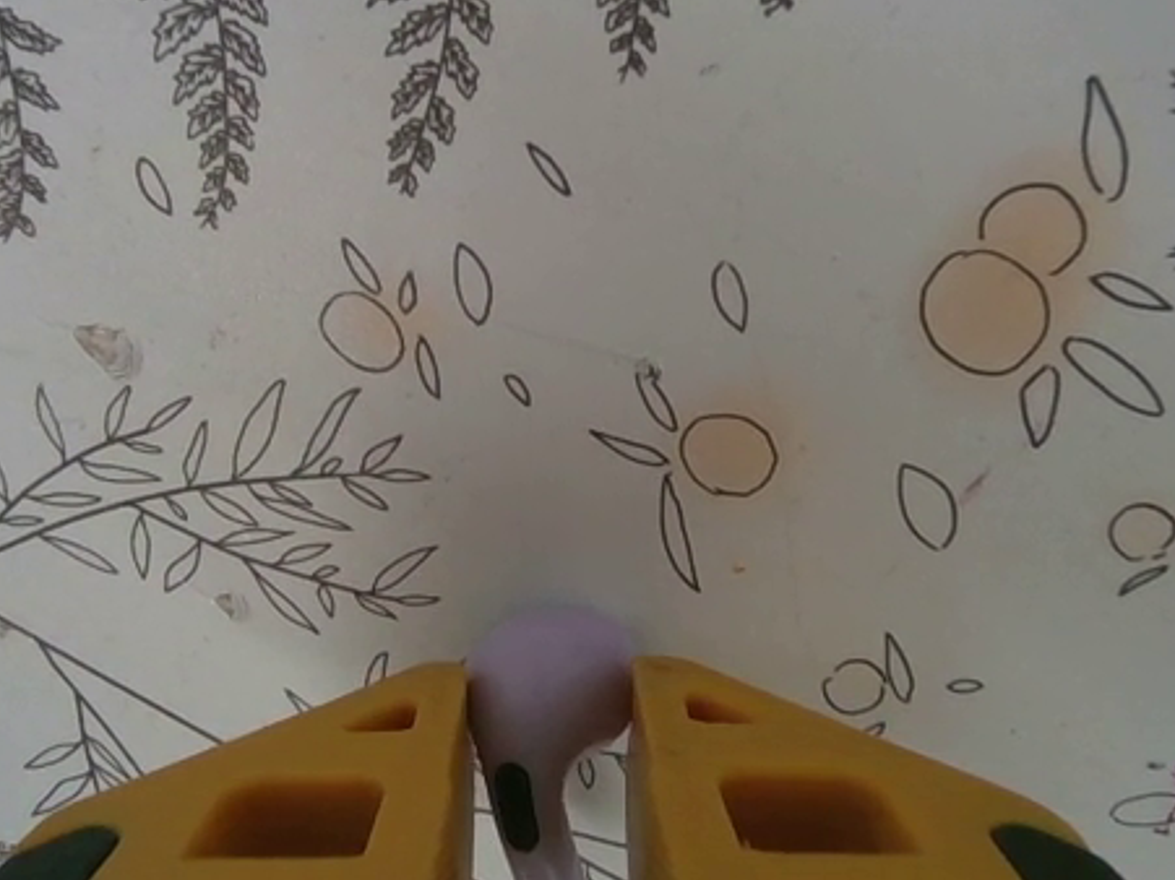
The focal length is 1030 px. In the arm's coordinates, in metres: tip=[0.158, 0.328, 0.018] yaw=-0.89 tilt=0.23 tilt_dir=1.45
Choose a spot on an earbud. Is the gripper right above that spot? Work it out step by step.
Earbud: pixel (551, 680)
Going straight down, the gripper lands at: (554, 701)
Error right in the image: about 0.000 m
Error up in the image: about 0.001 m
Image right, in the arm's axes = (cos(yaw), sin(yaw)) = (cos(-0.89), sin(-0.89)) = (0.629, -0.777)
Image up, in the arm's axes = (-sin(yaw), cos(yaw)) = (0.777, 0.629)
Move = error right * image right + error up * image up = 0.000 * (0.629, -0.777) + 0.001 * (0.777, 0.629) = (0.001, 0.001) m
Target = tip + move = (0.158, 0.328) + (0.001, 0.001) = (0.159, 0.329) m
Length of the move = sqrt(0.001^2 + 0.001^2) = 0.001 m
Lined up (within 0.02 m)? 0.001 < 0.02, so yes
